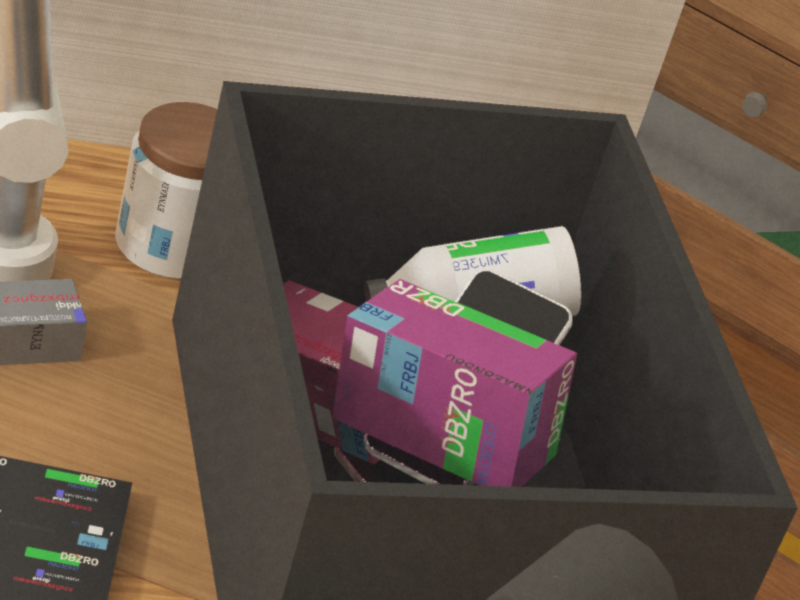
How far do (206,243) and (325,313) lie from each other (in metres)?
0.097

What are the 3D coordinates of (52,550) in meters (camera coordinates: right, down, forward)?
(-0.226, 0.163, 1.437)

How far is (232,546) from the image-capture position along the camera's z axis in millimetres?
1423

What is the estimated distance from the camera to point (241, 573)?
4.571ft

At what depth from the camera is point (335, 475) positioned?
157.0 centimetres

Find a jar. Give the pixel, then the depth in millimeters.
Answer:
[164,186], 1646 millimeters

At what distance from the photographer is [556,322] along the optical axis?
1477 mm

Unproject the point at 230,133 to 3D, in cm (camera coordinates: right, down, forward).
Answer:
(-11.5, -11.3, 149.8)

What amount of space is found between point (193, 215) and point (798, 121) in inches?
38.53

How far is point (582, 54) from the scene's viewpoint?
1961 mm

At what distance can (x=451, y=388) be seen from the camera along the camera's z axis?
1.354 m

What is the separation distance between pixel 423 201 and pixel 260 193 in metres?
0.211

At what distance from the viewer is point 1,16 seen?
1.501m

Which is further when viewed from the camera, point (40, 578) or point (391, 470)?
point (391, 470)

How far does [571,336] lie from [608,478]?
13.3cm

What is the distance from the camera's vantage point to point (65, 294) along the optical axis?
1.599 metres

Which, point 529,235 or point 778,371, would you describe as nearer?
point 529,235

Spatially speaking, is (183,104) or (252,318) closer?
(252,318)
